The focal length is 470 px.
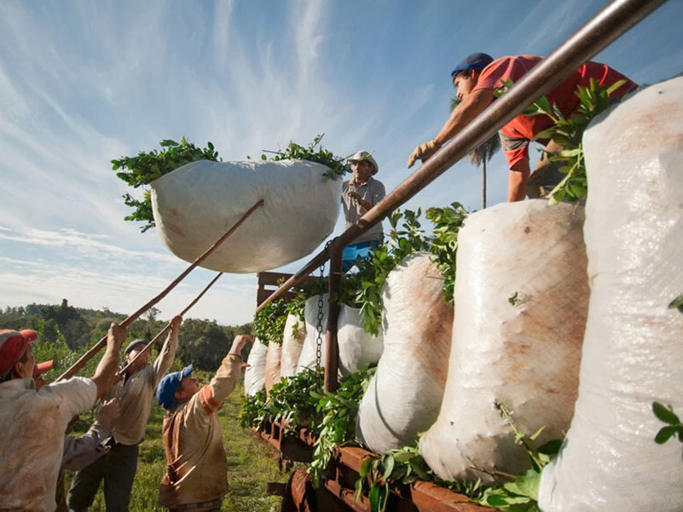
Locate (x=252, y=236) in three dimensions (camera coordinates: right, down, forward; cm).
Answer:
(-63, -14, 329)

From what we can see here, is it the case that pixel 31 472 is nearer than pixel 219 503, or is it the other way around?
pixel 31 472

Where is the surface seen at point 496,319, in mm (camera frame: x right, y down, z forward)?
(455, 185, 1410)

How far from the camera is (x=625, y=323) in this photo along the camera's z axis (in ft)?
3.50

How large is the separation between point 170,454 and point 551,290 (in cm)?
349

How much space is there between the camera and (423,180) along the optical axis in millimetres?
2015

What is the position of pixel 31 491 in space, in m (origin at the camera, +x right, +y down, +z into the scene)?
(-1.39, 1.06, 2.08)

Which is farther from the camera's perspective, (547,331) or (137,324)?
(137,324)

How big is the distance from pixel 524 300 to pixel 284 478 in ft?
25.9

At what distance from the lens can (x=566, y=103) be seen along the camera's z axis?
1.95 m

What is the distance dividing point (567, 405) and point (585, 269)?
0.39 metres

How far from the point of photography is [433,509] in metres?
1.48

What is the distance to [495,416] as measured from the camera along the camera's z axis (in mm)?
1362

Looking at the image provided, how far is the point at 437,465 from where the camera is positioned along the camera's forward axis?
157cm

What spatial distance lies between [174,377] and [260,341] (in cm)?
106

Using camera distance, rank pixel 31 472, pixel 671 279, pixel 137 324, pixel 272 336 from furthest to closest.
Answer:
pixel 137 324
pixel 272 336
pixel 31 472
pixel 671 279

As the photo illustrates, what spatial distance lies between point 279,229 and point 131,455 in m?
3.02

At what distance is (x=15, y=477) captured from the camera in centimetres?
202

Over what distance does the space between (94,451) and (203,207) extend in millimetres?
1815

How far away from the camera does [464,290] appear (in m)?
1.56

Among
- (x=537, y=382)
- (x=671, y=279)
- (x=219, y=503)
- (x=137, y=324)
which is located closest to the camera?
(x=671, y=279)

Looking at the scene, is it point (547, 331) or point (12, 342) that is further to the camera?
point (12, 342)

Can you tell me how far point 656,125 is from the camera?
1.10 meters
